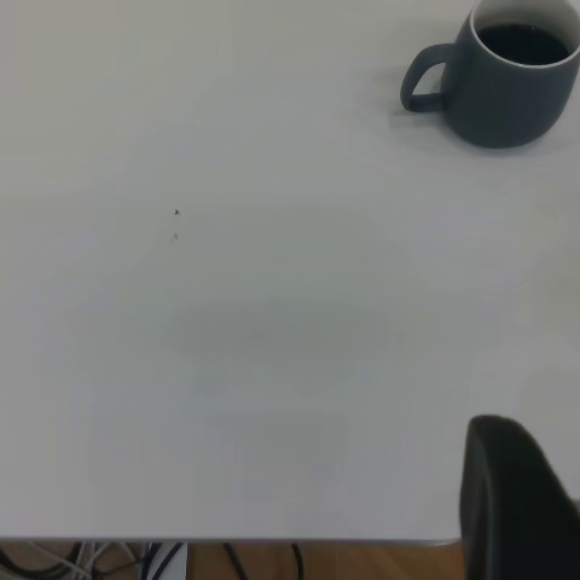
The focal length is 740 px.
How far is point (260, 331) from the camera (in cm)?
51.1
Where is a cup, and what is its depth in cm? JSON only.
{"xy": [521, 99], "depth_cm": 52.2}
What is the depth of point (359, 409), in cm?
48.4
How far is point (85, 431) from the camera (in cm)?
48.1
